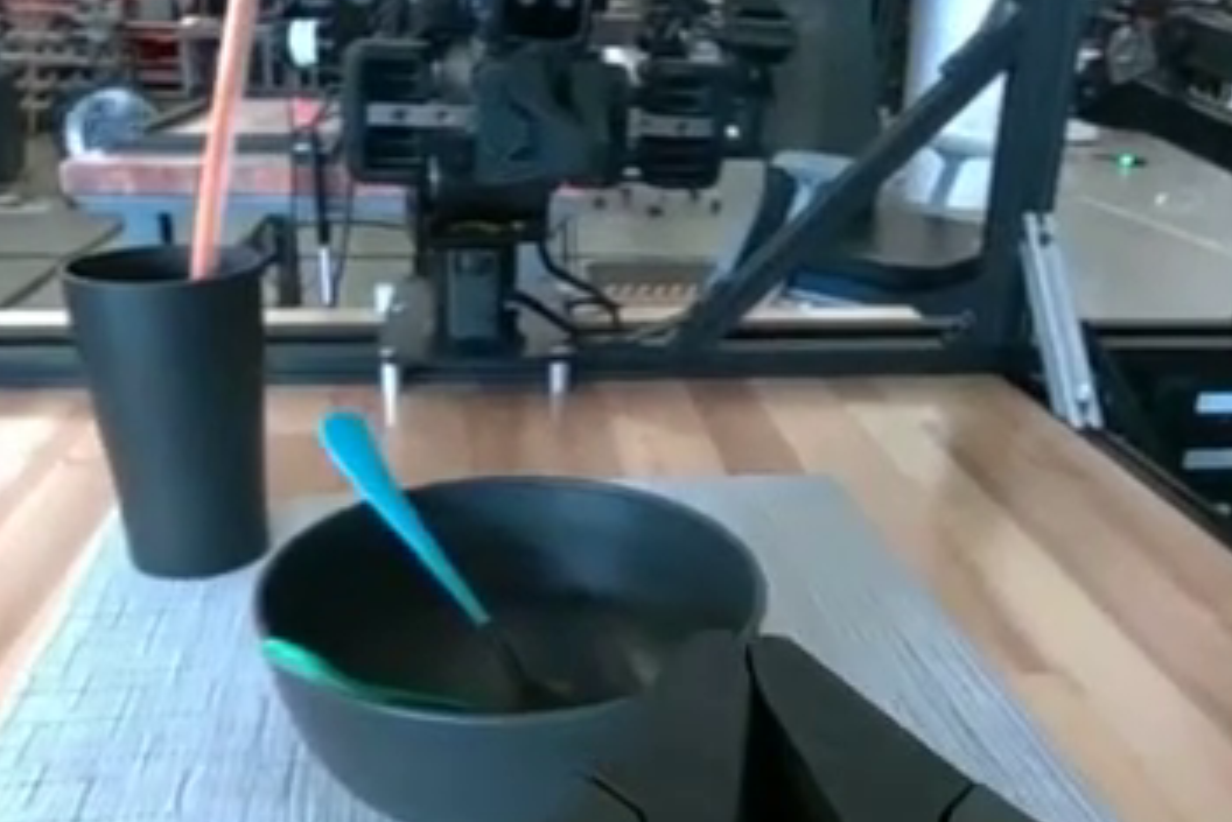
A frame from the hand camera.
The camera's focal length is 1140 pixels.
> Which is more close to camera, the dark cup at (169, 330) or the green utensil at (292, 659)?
green utensil
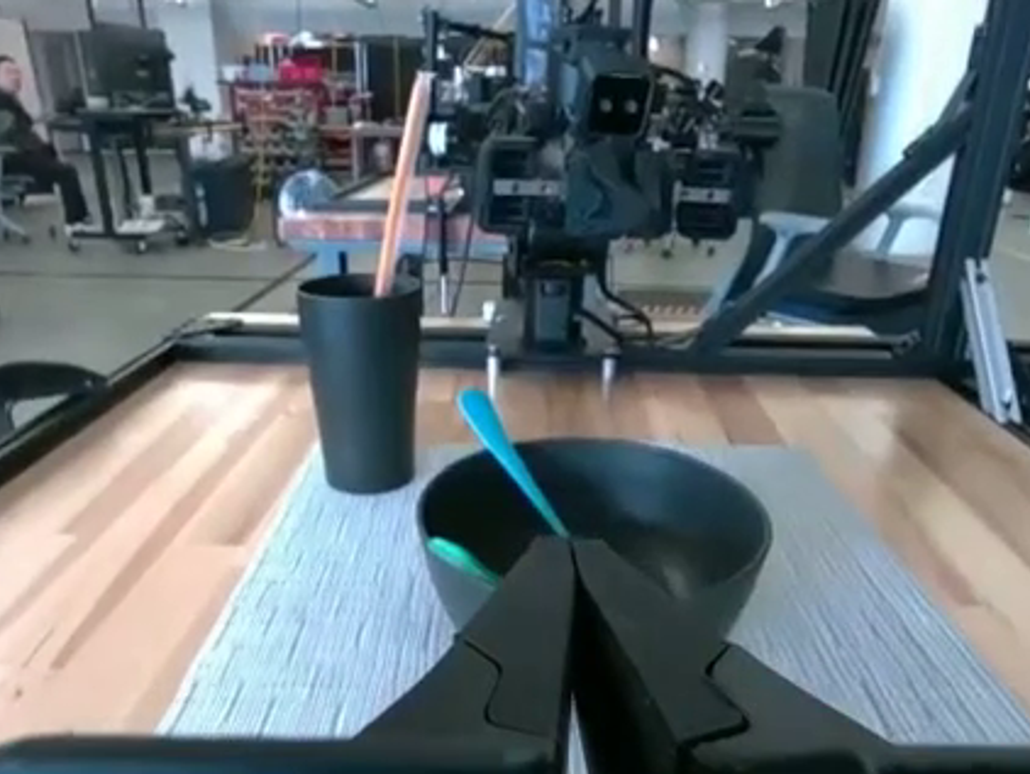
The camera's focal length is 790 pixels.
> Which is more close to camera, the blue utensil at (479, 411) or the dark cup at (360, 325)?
blue utensil
